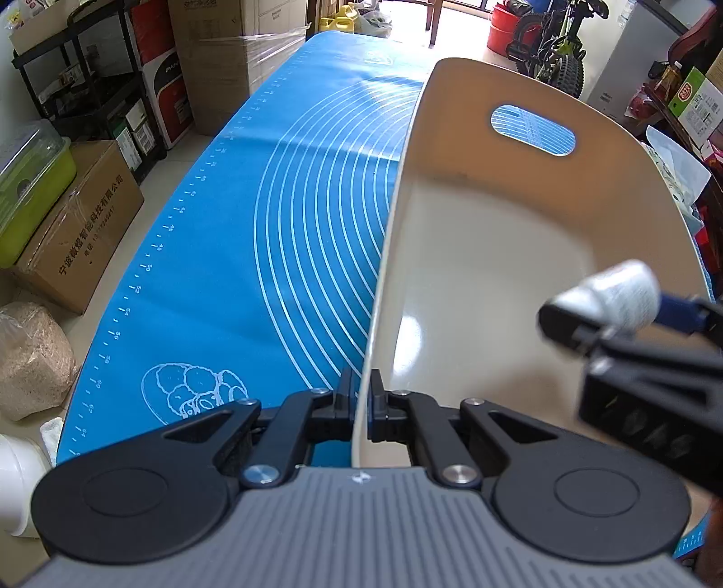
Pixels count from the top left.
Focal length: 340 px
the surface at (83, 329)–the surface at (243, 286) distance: 75.1 centimeters
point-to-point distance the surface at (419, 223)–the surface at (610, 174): 18.8 centimeters
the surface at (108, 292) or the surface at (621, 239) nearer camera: the surface at (621, 239)
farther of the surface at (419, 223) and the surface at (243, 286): the surface at (419, 223)
